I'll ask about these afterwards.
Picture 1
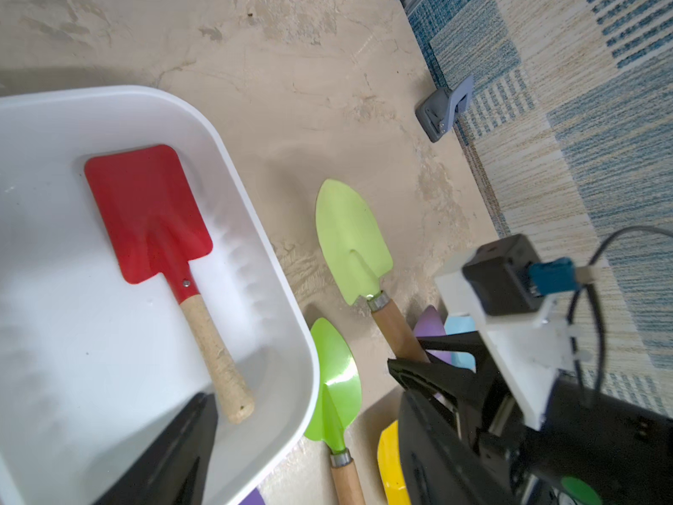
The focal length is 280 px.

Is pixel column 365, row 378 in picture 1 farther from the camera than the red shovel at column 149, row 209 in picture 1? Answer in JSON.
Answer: {"answer": true}
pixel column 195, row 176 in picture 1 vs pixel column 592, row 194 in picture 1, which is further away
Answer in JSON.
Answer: {"answer": "pixel column 592, row 194 in picture 1"}
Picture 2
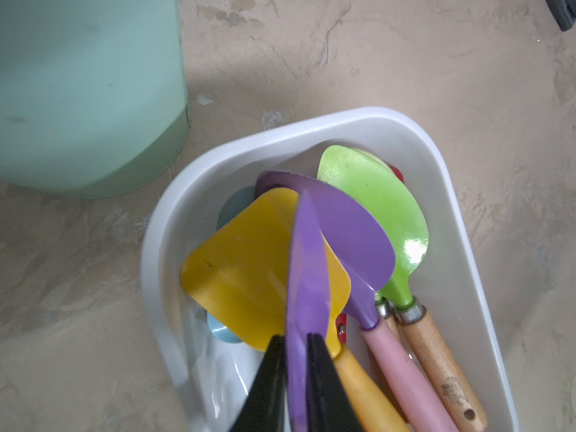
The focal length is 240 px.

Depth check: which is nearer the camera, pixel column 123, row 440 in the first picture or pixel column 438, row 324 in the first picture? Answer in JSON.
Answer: {"answer": "pixel column 123, row 440 in the first picture"}
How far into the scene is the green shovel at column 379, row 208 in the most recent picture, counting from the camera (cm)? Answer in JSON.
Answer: {"answer_cm": 14.7}
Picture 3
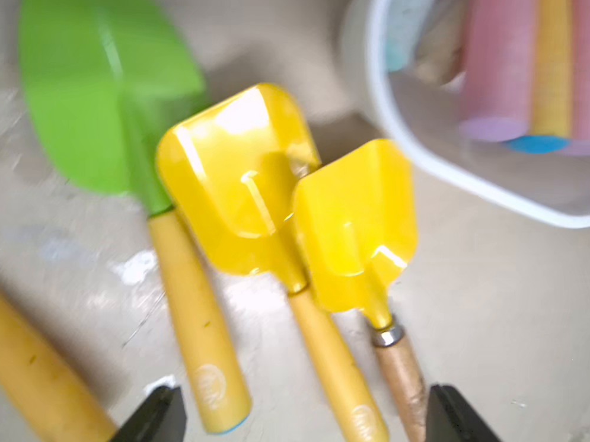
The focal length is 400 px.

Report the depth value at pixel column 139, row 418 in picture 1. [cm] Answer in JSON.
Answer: {"answer_cm": 18.6}
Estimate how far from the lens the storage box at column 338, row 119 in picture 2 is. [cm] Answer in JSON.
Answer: {"answer_cm": 12.7}
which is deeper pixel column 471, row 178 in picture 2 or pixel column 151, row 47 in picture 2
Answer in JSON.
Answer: {"answer": "pixel column 471, row 178 in picture 2"}
